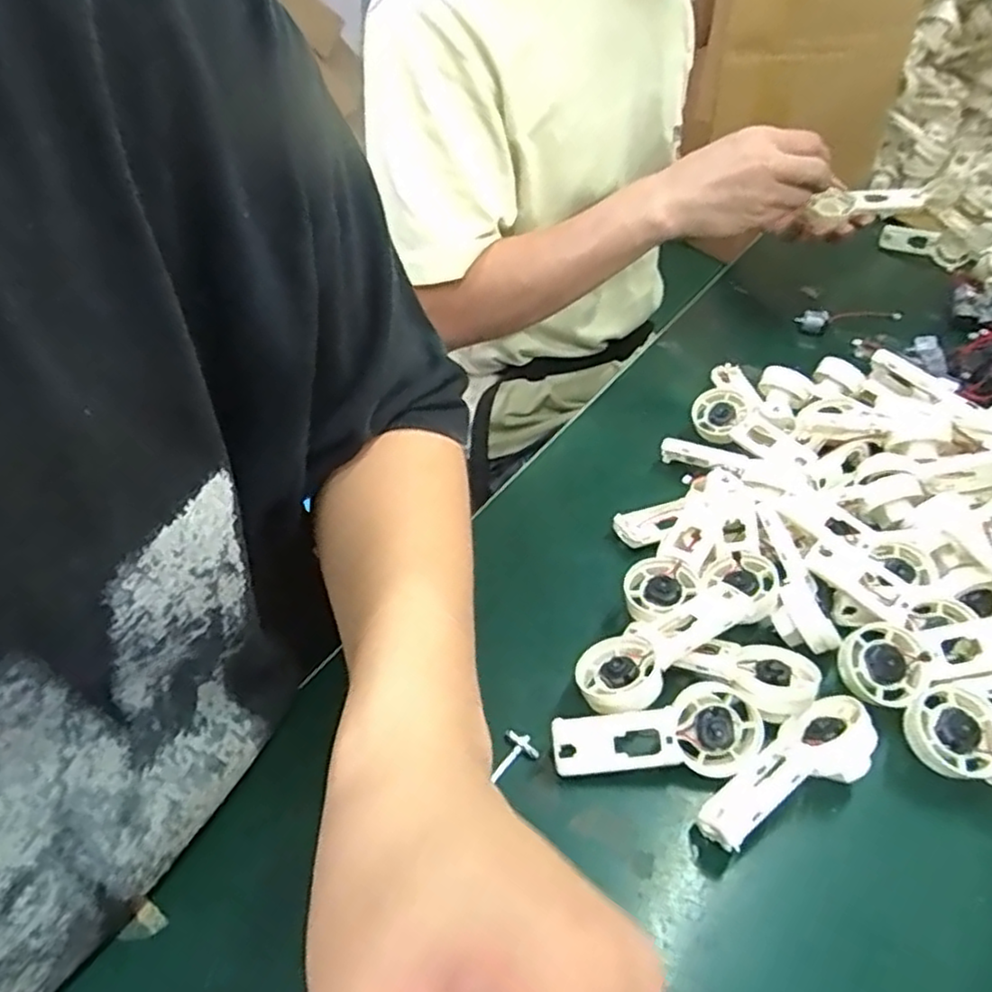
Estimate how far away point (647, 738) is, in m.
0.31
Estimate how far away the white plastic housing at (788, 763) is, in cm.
30.5
